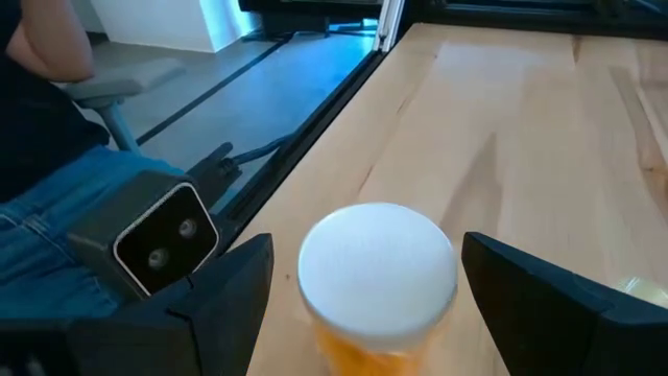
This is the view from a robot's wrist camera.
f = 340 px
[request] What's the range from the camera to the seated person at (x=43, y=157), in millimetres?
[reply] The seated person at (x=43, y=157) sits about 467 millimetres away.
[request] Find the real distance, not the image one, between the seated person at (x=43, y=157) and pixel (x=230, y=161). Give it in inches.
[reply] Close to 17.7 inches.
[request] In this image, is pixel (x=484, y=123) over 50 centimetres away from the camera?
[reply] no
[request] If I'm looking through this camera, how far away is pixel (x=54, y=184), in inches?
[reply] Depth: 18.0 inches.
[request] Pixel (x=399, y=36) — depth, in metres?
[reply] 0.411 metres or so.
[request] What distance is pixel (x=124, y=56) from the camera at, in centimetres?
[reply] Maybe 268.5 centimetres.
